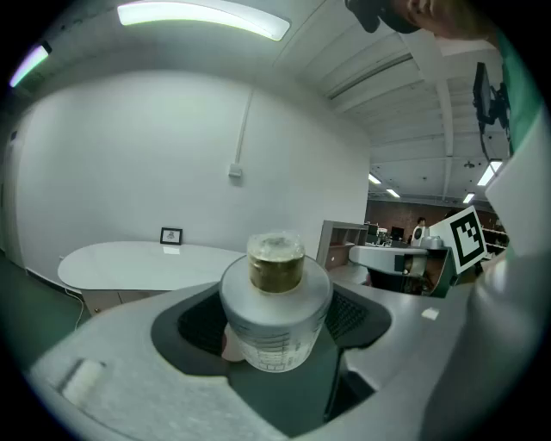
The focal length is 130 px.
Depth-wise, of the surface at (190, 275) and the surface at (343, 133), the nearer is the surface at (190, 275).
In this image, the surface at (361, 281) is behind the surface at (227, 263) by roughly 53.8 cm.
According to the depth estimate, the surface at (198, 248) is 83.8 cm from the camera.
